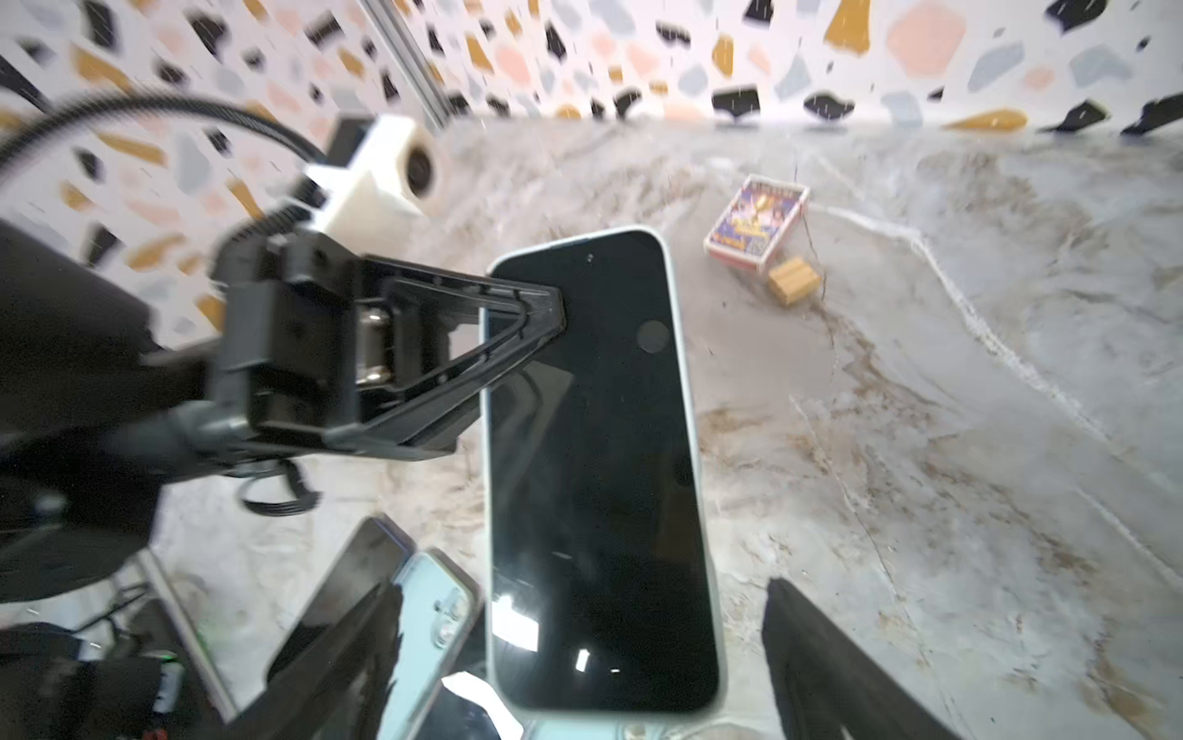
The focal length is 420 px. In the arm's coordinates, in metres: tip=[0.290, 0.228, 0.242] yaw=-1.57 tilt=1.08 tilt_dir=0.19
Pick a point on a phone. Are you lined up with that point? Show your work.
Phone: pixel (605, 633)
Spot straight below the gripper: (624, 616)
Error right in the image ≈ -0.007 m
Error up in the image ≈ -0.004 m
Image right, in the arm's axes = (cos(yaw), sin(yaw)) = (cos(-1.57), sin(-1.57)) = (0.001, -1.000)
Image up, in the arm's axes = (-sin(yaw), cos(yaw)) = (1.000, 0.001)
Move = error right × image right + error up × image up = -0.007 × (0.001, -1.000) + (-0.004) × (1.000, 0.001) = (-0.004, 0.007) m
New position = tip + move = (0.290, 0.228) + (-0.004, 0.007) = (0.286, 0.235) m
Distance to move = √((-0.004)² + 0.007²) = 0.008 m
Lined up (within 0.02 m)? 0.008 < 0.02, so yes
